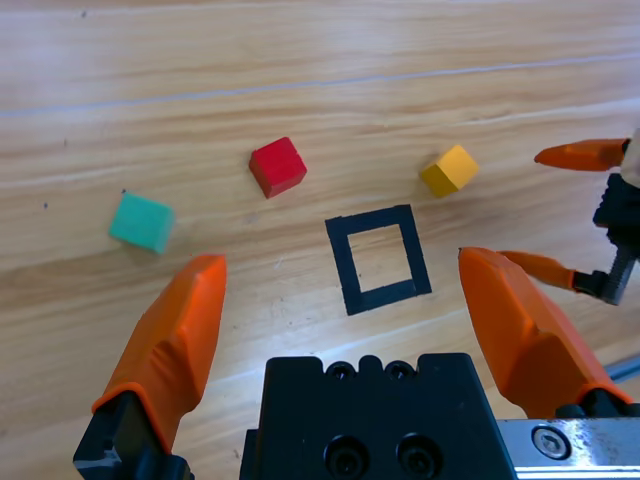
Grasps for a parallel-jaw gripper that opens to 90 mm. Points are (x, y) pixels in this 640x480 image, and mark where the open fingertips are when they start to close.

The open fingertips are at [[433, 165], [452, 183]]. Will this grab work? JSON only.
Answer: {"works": false, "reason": "too_narrow"}

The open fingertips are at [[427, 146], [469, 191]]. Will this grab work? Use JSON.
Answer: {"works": true}

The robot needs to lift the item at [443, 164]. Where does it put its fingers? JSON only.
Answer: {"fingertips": [[417, 148], [468, 200]]}

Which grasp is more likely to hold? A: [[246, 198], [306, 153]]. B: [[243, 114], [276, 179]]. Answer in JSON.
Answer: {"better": "A", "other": "finger_hits_object"}

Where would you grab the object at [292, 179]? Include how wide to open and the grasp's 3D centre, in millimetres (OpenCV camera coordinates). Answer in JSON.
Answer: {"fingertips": [[247, 142], [304, 201]], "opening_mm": 83, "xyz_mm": [-44, -72, 402]}

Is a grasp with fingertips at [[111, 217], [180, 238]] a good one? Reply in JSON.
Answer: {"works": true}

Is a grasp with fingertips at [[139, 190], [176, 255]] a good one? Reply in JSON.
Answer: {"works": true}

